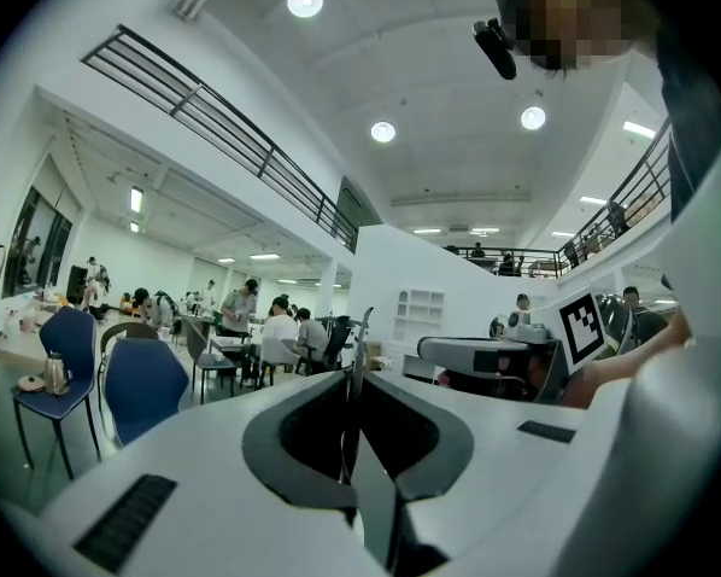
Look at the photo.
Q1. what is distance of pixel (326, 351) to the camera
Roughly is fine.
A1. 2.6 meters.

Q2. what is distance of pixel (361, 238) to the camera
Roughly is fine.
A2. 5.4 meters.

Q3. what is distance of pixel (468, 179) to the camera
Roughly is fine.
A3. 5.5 meters.

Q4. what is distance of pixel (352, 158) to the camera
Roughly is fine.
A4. 4.8 meters.

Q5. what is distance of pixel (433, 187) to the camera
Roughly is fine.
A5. 6.3 meters.

